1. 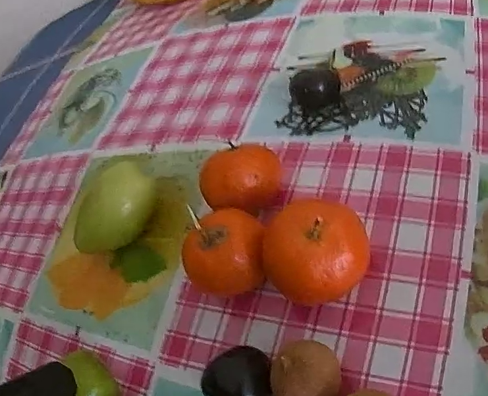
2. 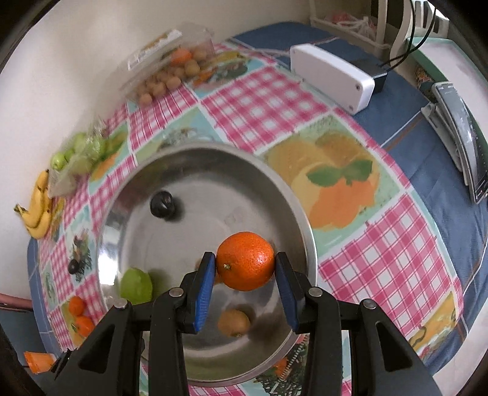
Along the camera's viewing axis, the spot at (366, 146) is 15.6 centimeters out.
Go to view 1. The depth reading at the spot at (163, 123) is 26.4 centimeters.
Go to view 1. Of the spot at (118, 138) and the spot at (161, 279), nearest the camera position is the spot at (161, 279).
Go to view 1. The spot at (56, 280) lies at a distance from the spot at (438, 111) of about 23.4 centimeters.
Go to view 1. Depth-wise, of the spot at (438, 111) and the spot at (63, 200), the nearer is the spot at (438, 111).
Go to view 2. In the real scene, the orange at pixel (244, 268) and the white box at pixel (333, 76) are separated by 21.4 centimeters, point to point.
